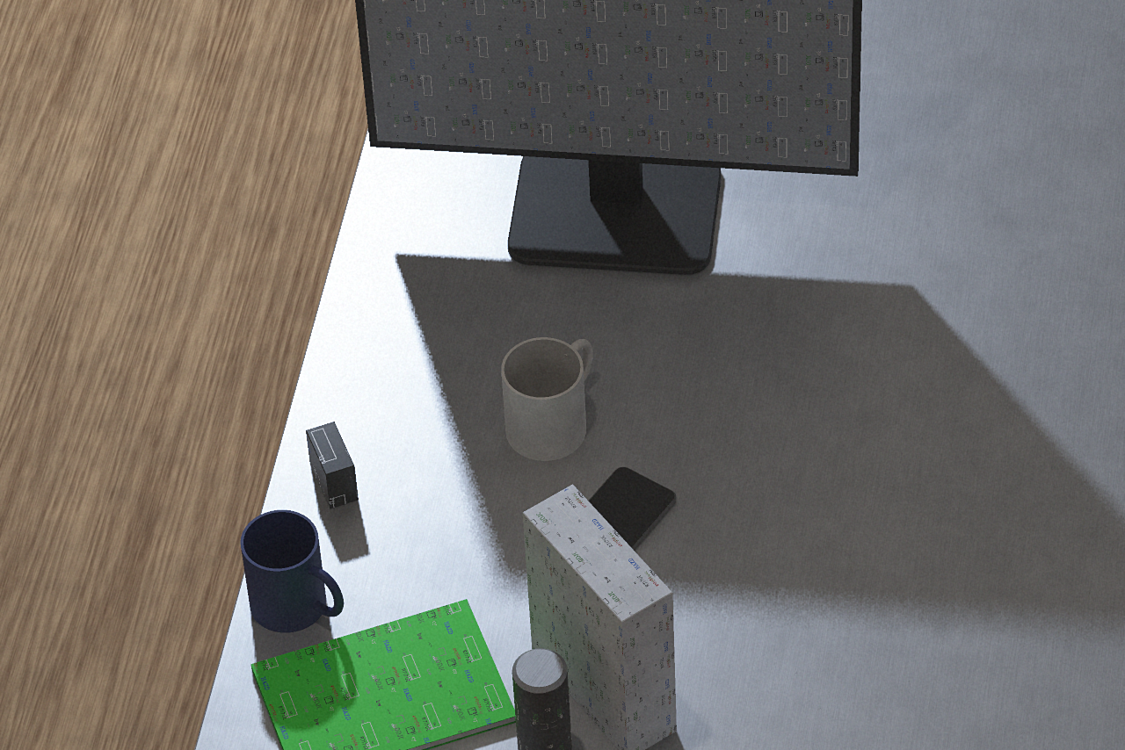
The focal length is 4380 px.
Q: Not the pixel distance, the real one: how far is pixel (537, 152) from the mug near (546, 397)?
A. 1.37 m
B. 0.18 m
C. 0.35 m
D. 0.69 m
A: C
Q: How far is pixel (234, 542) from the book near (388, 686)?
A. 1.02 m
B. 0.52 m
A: A
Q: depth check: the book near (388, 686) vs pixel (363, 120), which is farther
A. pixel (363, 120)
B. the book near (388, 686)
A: A
